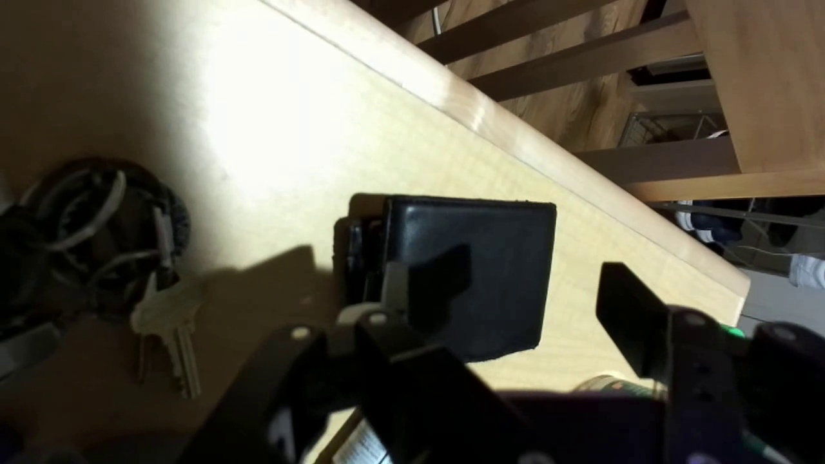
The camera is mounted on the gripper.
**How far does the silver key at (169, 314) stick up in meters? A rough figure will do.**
0.02 m.

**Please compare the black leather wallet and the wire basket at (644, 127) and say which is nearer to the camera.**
The black leather wallet.

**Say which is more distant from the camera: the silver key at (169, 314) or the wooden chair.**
The wooden chair.

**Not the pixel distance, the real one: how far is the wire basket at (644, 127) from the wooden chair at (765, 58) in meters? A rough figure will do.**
1.43 m.

